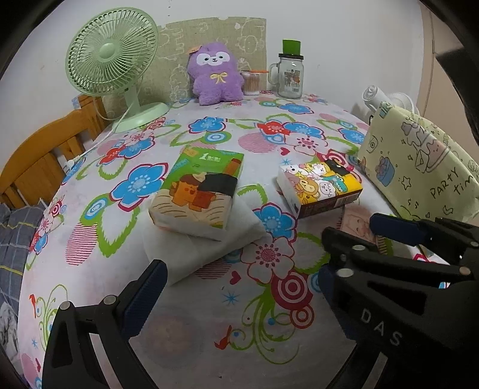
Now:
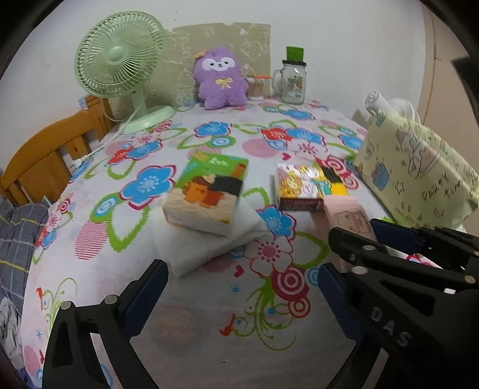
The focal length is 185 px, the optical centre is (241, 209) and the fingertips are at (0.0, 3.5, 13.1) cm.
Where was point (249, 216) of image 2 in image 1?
[245, 217]
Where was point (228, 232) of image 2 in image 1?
[221, 236]
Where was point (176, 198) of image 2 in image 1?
[162, 200]
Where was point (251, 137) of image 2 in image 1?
[247, 132]
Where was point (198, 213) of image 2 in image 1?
[187, 216]
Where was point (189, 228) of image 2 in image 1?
[178, 232]
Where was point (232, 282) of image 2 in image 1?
[228, 290]
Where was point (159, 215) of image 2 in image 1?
[148, 218]
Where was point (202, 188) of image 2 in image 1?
[192, 188]
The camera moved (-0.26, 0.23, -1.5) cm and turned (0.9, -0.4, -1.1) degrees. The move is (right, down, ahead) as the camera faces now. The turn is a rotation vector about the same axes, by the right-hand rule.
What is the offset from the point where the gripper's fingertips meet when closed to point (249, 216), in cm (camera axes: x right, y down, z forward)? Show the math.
Same point in image 1: (245, 217)
Lens distortion: small
Without the rotation = (245, 217) rotated by (-0.9, 0.4, 1.1) degrees = (246, 220)
Parallax in y = 220 - 216 = 4 px, too small to triangulate
Estimated depth ≈ 15.6 cm
Right of the camera = (x - centre x) × depth / focal length = (249 - 241) × 15.6 / 185 = 0.7 cm
Down from the camera = (y - centre y) × depth / focal length = (216 - 209) × 15.6 / 185 = 0.6 cm
From the fingertips = (right, down, depth) - fingertips = (0.7, 0.6, 15.6) - (0.0, 3.5, 13.1) = (0.7, -2.9, 2.5) cm
Between the fingers? no
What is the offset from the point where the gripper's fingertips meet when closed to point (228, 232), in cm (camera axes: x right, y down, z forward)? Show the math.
Same point in image 1: (221, 236)
Lens distortion: small
Without the rotation = (221, 236) rotated by (-0.9, 0.4, 1.1) degrees = (222, 239)
Parallax in y = 239 - 232 = 7 px, too small to triangulate
Estimated depth ≈ 13.5 cm
Right of the camera = (x - centre x) × depth / focal length = (228 - 241) × 13.5 / 185 = -0.9 cm
Down from the camera = (y - centre y) × depth / focal length = (232 - 209) × 13.5 / 185 = 1.7 cm
From the fingertips = (right, down, depth) - fingertips = (-0.9, 1.7, 13.5) - (0.0, 3.5, 13.1) = (-0.9, -1.8, 0.4) cm
Between the fingers? maybe
